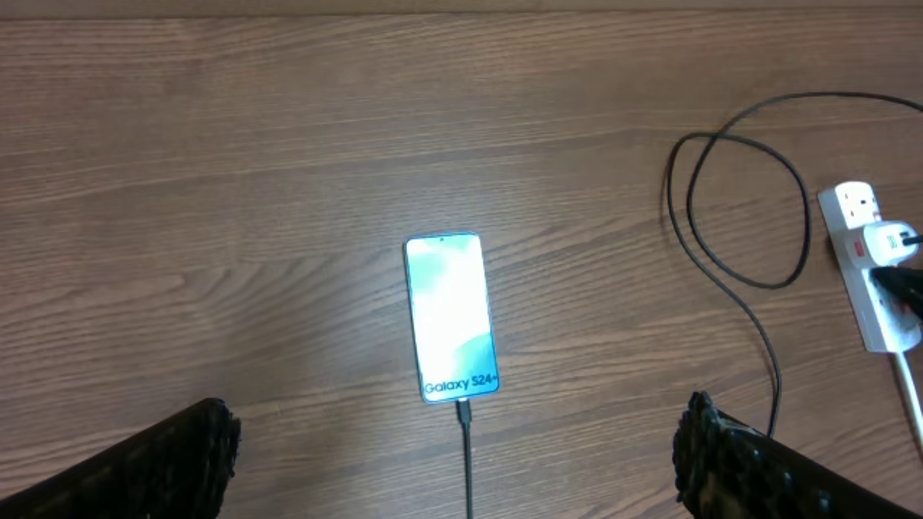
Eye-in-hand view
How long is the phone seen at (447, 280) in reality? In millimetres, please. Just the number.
156
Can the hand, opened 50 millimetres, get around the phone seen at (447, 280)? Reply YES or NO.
NO
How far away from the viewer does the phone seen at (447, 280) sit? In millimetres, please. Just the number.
459
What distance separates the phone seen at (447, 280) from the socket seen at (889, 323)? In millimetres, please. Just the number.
523
